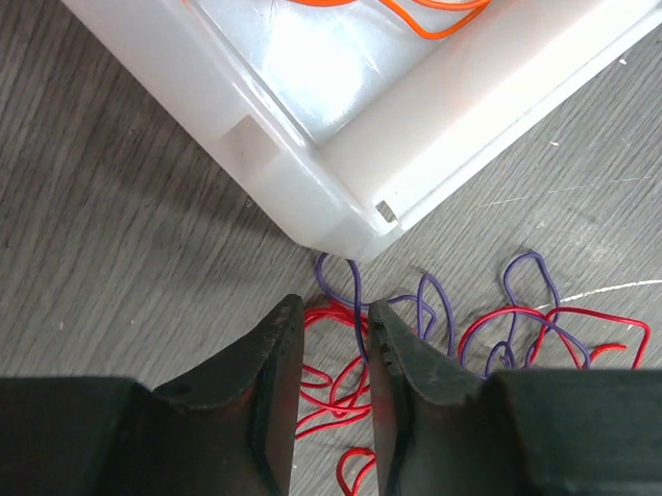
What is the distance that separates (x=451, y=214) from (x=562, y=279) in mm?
67

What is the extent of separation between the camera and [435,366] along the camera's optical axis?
3.42 inches

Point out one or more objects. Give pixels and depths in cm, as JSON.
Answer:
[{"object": "white bin", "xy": [316, 165], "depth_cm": 6.8}]

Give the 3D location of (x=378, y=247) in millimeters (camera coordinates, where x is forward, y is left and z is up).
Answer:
(111, -12, 0)

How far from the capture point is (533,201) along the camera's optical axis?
17.1 centimetres

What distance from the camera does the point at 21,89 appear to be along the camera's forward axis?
0.120 metres

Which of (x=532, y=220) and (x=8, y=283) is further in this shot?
(x=532, y=220)

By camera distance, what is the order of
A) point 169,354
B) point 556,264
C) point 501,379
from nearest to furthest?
1. point 501,379
2. point 169,354
3. point 556,264

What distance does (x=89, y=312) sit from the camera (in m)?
0.152

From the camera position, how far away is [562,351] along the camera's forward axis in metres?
0.212

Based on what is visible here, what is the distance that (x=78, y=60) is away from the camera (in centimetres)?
12.0

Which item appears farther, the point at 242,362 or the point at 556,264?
the point at 556,264

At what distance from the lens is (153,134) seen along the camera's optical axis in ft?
0.434

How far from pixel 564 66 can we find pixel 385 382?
0.287 feet

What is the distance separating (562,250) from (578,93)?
0.208 ft

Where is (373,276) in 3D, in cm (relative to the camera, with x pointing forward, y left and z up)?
(17.0, -1.6, -1.1)

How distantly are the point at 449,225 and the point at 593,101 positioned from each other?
67mm

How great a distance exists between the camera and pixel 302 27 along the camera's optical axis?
126 mm
